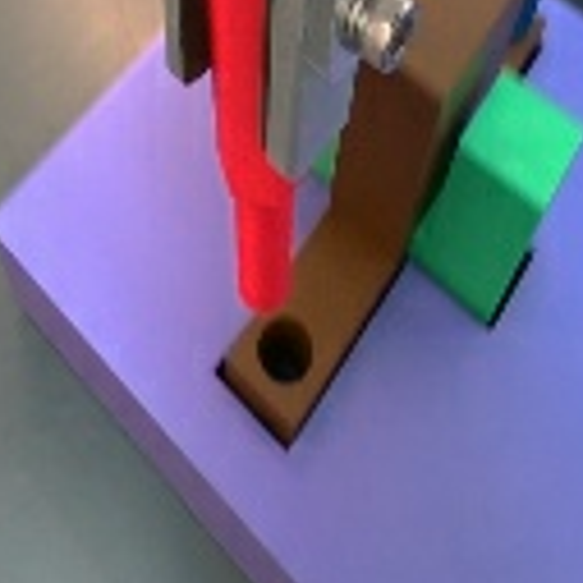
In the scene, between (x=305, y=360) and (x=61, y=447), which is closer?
(x=305, y=360)

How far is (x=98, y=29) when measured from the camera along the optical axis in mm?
376

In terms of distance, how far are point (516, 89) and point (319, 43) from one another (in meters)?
0.140

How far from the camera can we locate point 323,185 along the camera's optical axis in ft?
0.935

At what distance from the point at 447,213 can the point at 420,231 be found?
1.8 centimetres

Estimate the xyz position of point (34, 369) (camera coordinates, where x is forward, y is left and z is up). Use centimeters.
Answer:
(30.5, 11.2, -2.6)

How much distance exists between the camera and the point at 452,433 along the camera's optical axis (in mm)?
254

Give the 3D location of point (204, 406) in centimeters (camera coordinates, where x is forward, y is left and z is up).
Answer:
(24.9, 3.1, -3.0)

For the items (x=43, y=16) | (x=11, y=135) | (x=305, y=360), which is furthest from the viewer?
(x=43, y=16)

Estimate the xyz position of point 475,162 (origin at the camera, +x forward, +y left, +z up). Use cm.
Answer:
(23.0, -5.7, 3.1)

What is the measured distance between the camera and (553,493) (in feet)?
0.817

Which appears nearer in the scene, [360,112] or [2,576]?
[360,112]

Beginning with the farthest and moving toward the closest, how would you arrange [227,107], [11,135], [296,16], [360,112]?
1. [11,135]
2. [360,112]
3. [227,107]
4. [296,16]

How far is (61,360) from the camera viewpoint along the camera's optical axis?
1.007 ft

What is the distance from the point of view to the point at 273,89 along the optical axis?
133mm

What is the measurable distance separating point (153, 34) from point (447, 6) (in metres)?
0.206

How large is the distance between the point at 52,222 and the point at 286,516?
122 mm

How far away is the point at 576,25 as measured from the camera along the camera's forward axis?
1.074 ft

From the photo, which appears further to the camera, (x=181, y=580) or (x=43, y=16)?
(x=43, y=16)

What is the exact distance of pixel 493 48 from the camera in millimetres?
228

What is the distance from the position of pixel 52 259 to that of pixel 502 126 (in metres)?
0.163

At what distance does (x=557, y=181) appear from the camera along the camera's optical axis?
0.227 m

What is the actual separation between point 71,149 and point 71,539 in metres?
0.117
